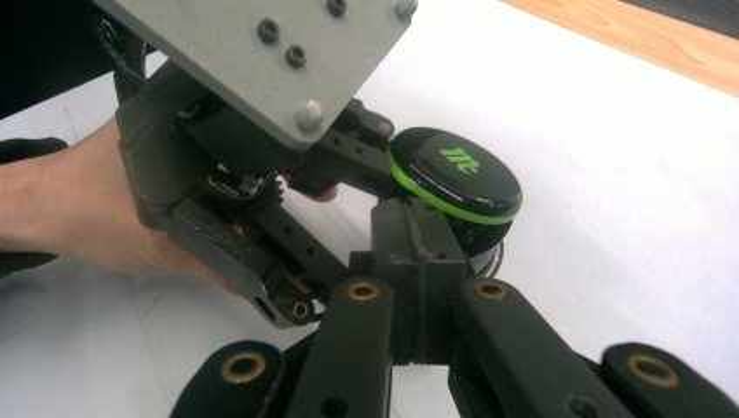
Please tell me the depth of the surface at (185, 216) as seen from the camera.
About 10.6 cm.

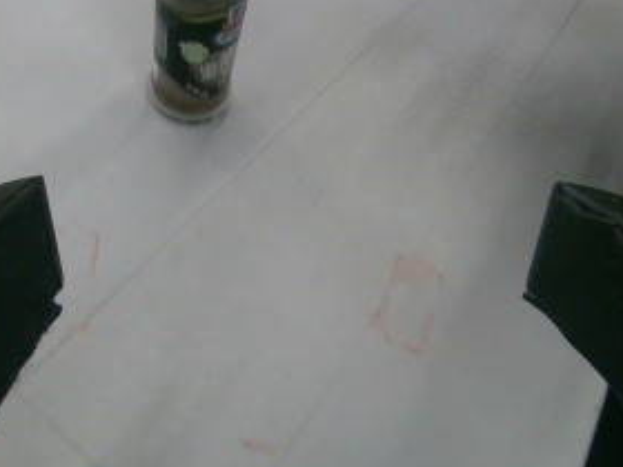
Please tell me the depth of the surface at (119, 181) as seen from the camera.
About 21.2 cm.

